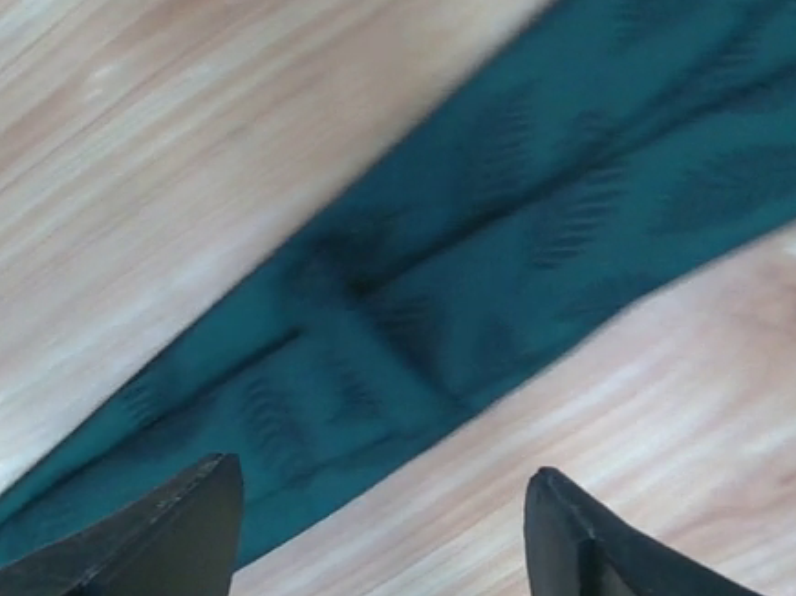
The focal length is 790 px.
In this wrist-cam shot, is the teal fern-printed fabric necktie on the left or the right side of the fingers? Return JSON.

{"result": "right"}

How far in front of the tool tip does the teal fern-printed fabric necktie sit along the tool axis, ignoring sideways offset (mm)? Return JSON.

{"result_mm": 83}

